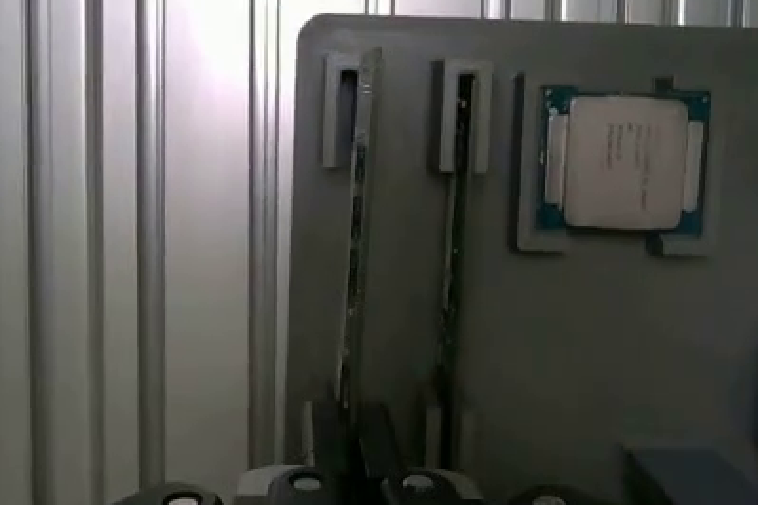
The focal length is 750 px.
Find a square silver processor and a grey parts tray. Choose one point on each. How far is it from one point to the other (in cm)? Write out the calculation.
Square silver processor: at (624, 154), depth ≈ 23.4 cm
Grey parts tray: at (603, 342), depth ≈ 25.1 cm
Difference in the image plane ≈ 6.4 cm
Depth difference = 25.1 - 23.4 = 1.7 cm
Distance = √(difference in the image plane² + depth difference²) = √(6.4² + 1.7²) = 6.6 cm
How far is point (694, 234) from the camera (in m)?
0.238
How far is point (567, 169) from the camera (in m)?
0.236
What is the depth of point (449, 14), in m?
0.256
